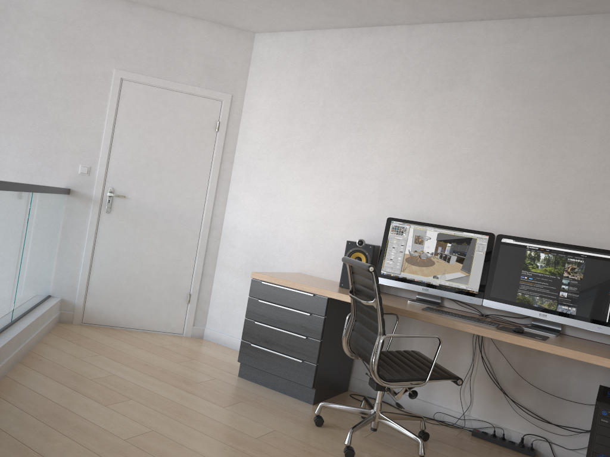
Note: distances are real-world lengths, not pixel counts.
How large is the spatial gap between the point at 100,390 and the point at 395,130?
8.50 feet

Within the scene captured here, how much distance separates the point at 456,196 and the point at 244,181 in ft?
5.97

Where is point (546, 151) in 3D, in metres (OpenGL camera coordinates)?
(1.51, 0.48, -3.30)

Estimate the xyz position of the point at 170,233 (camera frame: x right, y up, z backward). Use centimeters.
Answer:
(-115, -4, -451)

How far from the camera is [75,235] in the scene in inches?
171

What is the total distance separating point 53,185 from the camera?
4.29 m

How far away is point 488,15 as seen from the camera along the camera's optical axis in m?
3.48

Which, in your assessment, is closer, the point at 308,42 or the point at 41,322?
the point at 41,322

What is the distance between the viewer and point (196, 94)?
4.50m

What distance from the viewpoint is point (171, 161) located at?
177 inches

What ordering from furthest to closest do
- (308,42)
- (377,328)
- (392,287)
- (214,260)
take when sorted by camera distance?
(214,260) > (308,42) > (392,287) > (377,328)

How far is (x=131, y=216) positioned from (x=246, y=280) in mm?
1110

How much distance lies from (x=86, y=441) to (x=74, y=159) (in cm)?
261

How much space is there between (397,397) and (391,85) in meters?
2.24

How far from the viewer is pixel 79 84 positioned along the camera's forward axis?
429 cm

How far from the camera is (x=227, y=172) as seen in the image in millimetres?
4597

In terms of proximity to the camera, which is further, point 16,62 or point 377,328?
point 16,62

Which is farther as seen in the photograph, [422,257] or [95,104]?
[95,104]

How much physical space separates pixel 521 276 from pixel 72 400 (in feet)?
8.71

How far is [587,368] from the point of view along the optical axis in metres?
3.09

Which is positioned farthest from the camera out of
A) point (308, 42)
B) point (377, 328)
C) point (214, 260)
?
point (214, 260)

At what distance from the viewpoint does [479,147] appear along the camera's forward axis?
3518mm

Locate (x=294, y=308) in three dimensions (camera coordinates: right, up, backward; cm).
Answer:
(-7, -53, -347)
